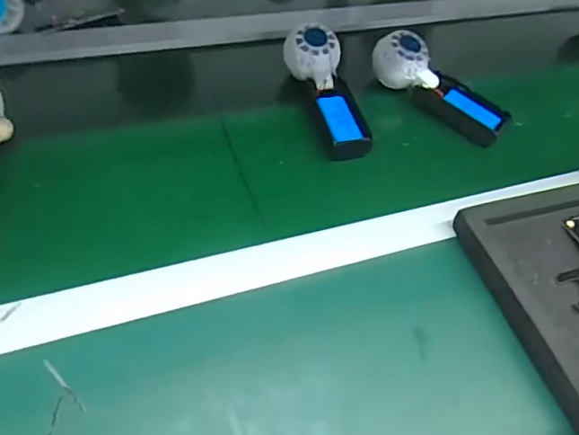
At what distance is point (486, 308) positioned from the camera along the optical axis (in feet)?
1.422

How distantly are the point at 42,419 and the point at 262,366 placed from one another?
15.3cm

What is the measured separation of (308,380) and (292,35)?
0.373 m

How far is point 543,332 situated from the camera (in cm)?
40.4

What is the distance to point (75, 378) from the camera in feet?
1.174

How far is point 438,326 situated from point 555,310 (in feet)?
0.331

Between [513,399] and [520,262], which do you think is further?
[520,262]

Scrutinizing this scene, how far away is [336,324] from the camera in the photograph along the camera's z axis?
410 mm

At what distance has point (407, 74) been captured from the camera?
576 millimetres

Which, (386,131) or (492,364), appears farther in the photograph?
(386,131)

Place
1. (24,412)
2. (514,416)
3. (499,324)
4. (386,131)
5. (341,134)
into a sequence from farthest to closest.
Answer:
(386,131)
(341,134)
(499,324)
(514,416)
(24,412)

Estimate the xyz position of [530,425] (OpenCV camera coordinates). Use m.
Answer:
(0.179, 0.154, 0.380)

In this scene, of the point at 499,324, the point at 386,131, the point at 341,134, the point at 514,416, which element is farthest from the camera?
the point at 386,131

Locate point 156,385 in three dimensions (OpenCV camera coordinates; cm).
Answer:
(-9.5, 12.0, 36.8)

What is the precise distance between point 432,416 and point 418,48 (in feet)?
1.313

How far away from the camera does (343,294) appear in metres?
0.422

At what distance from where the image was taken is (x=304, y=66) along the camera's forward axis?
1.865 feet

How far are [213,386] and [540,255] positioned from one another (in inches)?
12.27

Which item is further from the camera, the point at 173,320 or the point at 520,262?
the point at 520,262

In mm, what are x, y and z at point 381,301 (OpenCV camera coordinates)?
(75, 69, 422)

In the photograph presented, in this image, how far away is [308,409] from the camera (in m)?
0.371

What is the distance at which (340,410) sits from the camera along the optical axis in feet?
1.220

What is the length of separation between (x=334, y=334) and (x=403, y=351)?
55 mm
